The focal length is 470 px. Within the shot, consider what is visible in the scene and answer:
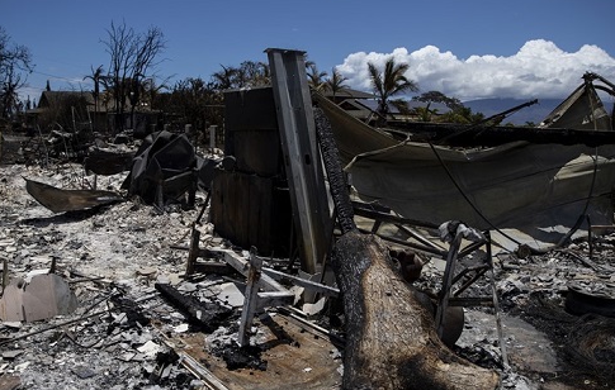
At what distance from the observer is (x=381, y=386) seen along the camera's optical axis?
10.2ft

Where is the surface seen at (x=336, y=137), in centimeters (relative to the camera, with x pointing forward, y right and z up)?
(788, 48, 95)

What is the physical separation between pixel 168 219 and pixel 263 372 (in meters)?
5.86

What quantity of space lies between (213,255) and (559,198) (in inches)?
257

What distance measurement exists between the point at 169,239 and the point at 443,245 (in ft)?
14.8

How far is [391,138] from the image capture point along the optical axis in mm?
8009

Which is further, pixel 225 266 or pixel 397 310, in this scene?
pixel 225 266

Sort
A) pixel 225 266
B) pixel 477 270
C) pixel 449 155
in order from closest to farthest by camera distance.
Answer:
pixel 477 270 → pixel 225 266 → pixel 449 155

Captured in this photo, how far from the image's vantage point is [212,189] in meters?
8.47

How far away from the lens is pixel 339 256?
4.59m

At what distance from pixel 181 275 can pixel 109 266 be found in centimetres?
115

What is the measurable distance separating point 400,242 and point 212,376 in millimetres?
2559

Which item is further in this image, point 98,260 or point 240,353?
point 98,260

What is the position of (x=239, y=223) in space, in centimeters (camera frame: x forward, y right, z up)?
(747, -110, -46)

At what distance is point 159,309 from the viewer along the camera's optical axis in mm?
4896

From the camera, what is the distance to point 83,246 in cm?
724

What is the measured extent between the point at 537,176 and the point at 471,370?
652 centimetres

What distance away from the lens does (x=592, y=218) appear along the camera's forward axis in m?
9.12

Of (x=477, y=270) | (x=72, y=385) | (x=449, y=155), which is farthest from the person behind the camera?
(x=449, y=155)

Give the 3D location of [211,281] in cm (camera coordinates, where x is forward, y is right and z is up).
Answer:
(586, -122, -110)

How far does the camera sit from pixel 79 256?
6722 millimetres

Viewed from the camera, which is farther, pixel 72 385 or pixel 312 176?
pixel 312 176

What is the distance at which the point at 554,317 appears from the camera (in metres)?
5.25
